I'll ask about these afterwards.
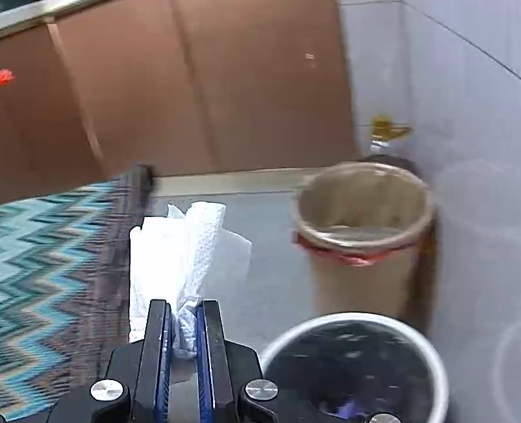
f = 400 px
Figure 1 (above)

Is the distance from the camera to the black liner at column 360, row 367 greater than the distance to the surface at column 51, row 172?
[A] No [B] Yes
[A]
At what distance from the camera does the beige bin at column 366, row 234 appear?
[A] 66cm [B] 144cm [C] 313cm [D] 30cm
[A]
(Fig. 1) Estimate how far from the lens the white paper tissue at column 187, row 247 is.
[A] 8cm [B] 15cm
[B]
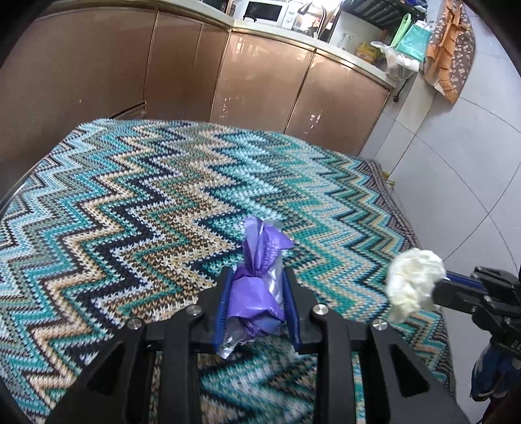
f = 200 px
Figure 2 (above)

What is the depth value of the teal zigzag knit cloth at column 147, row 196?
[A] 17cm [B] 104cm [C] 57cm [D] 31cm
[A]
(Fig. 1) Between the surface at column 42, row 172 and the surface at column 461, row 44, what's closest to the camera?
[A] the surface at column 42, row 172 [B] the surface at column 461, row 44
[B]
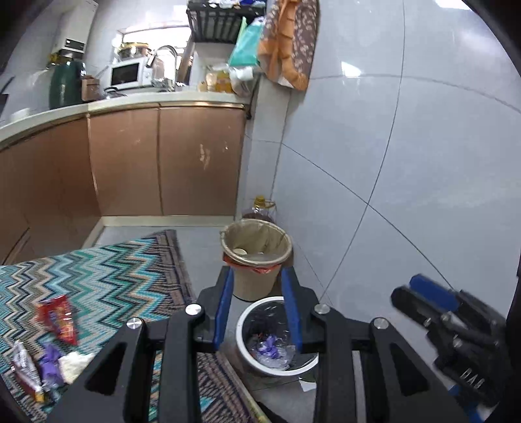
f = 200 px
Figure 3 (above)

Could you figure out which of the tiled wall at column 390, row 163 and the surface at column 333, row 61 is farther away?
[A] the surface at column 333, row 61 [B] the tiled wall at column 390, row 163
[A]
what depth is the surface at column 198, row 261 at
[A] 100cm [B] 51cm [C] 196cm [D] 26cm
[A]
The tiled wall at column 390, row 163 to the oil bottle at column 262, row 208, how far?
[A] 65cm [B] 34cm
[A]
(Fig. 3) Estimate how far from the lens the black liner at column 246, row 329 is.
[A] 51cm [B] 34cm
[A]
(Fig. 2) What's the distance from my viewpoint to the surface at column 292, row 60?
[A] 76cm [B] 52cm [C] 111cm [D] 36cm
[A]
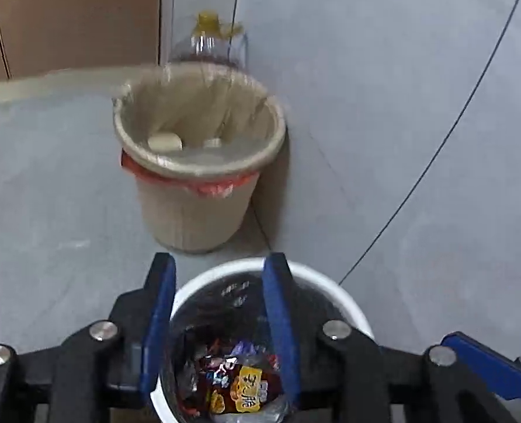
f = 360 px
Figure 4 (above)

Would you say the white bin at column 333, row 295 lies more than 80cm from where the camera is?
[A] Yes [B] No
[B]
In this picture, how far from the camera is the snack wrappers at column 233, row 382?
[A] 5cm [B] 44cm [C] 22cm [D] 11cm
[B]
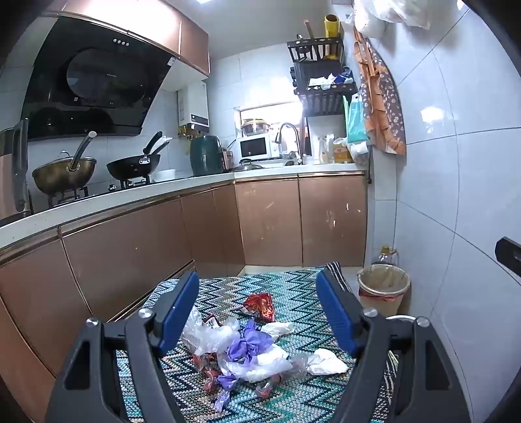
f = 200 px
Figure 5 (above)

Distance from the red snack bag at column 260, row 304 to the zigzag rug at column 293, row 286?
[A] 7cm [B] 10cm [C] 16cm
[C]
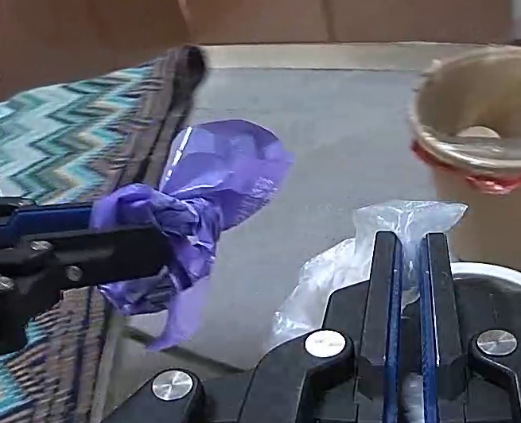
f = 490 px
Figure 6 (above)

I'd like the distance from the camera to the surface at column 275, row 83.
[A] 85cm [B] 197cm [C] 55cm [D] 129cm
[D]
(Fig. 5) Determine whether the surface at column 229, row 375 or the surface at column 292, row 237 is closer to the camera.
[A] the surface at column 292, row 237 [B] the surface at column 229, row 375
[B]
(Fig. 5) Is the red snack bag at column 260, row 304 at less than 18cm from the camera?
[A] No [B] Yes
[A]
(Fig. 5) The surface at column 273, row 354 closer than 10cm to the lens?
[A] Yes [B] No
[B]
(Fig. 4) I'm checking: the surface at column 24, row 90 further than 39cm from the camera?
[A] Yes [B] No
[A]
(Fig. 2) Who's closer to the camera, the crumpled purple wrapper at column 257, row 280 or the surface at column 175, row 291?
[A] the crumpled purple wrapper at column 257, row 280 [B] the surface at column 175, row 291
[A]
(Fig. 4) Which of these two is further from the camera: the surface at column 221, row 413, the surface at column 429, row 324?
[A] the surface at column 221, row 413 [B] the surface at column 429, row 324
[A]
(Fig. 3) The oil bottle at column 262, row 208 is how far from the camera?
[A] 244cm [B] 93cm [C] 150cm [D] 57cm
[B]
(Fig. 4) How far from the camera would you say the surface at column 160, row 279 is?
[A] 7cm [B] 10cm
[B]
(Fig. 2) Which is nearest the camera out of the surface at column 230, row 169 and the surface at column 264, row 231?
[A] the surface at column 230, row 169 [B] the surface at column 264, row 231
[B]
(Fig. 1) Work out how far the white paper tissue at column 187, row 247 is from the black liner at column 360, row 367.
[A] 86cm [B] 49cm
[B]
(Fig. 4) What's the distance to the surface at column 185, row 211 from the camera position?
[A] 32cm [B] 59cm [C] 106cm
[B]
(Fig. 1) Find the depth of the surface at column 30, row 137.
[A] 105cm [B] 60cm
[A]
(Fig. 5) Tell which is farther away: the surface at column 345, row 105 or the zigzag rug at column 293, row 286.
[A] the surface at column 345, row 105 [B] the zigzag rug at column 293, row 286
[A]
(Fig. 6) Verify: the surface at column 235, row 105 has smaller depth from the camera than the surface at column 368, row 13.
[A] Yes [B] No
[B]
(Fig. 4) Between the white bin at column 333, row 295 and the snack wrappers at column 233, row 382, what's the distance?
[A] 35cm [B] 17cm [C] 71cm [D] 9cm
[B]
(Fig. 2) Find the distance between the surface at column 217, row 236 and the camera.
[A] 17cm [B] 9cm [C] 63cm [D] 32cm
[A]
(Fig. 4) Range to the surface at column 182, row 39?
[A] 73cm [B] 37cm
[A]
